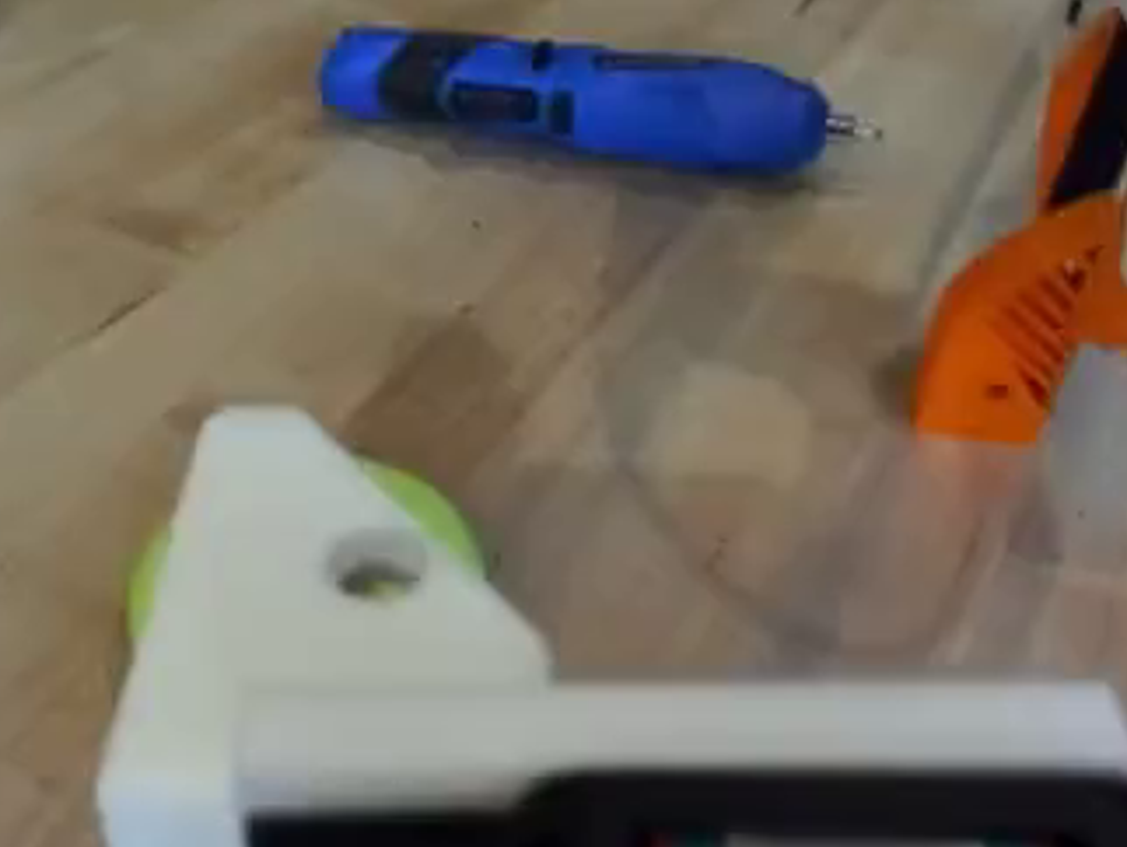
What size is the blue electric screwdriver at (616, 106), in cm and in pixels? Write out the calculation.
Real size ≈ 23.4 cm
Endpoints: (319, 79), (866, 129)
Apparent size = √((866 - 319)² + (129 - 79)²) = 549 px
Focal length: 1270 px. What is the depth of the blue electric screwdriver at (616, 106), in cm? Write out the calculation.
Depth = focal length · real size / apparent size = 1270 · 23.4 / 549 = 54.1 cm
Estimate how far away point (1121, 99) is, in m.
0.367
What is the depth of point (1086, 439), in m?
0.416
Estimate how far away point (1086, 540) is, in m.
0.380
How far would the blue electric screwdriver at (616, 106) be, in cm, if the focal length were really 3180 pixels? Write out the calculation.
Depth = focal length · real size / apparent size = 3180 · 23.4 / 549 = 135.5 cm
